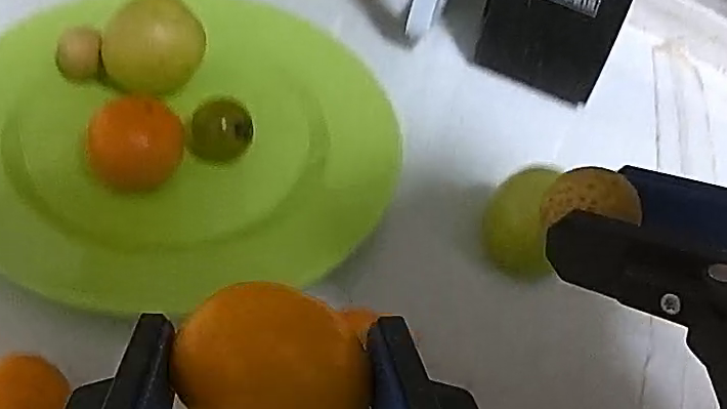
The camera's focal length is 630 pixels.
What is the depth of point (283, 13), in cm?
35.4
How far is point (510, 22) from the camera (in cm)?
35.4
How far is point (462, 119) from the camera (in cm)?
34.2
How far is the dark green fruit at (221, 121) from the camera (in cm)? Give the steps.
True span ≈ 3.0 cm
Endpoints: (221, 97), (221, 165)
Span in the image = 165 − 97 = 68 px
Distance = focal length × true span ÷ span in the image = 630 × 3.0 ÷ 68 = 27.8 cm
